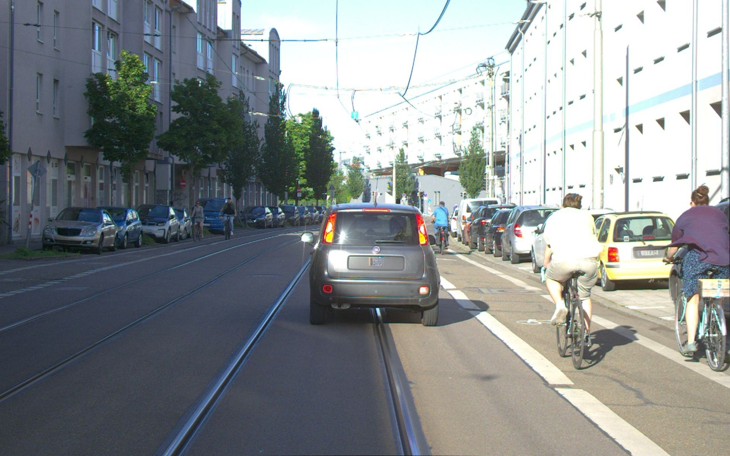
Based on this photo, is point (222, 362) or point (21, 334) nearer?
point (222, 362)

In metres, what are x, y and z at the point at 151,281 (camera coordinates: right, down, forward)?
(-4.09, 1.12, 25.24)

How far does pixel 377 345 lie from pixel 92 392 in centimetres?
439

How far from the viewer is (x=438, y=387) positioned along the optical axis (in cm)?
1098

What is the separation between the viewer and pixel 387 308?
16.2 meters

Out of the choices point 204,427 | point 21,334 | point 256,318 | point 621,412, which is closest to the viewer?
point 204,427

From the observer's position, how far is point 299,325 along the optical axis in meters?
16.2

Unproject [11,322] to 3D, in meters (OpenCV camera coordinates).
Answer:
(-4.46, 1.25, 16.57)

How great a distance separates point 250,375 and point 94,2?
143 ft

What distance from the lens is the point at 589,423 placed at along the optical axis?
9.34m

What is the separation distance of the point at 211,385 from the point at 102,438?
2.56 meters

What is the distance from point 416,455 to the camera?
8243 mm

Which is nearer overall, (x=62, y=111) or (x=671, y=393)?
(x=671, y=393)

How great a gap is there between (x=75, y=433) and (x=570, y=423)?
3.47 metres

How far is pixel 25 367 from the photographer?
1200 cm

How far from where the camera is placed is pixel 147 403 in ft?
32.5

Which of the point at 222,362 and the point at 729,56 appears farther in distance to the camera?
the point at 729,56

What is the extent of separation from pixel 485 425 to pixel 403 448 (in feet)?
3.79

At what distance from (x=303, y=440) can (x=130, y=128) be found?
44.3 meters

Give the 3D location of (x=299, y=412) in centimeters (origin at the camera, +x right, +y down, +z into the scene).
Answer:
(-46, 138, 957)

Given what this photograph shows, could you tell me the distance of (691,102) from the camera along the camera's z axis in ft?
103

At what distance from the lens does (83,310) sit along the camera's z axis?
1843 cm

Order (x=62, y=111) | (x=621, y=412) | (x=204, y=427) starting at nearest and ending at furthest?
1. (x=204, y=427)
2. (x=621, y=412)
3. (x=62, y=111)
